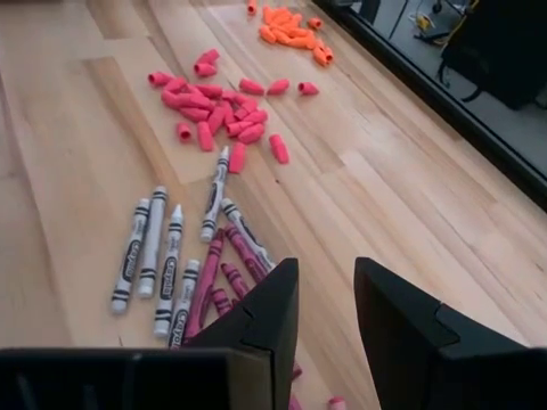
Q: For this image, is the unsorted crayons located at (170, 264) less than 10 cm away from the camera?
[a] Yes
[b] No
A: [b]
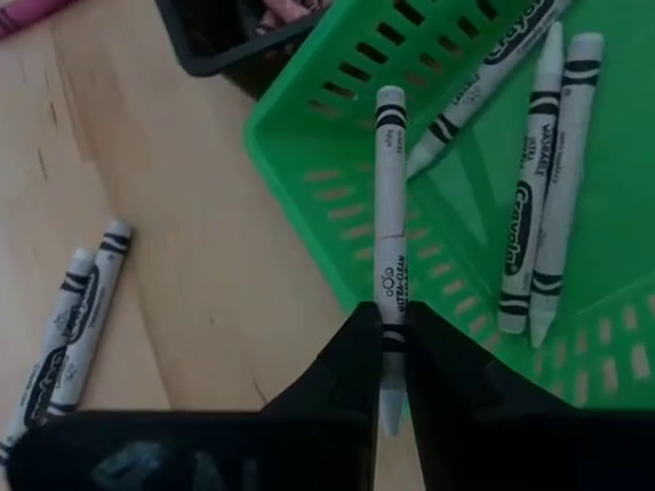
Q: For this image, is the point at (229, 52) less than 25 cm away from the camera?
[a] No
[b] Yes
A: [b]
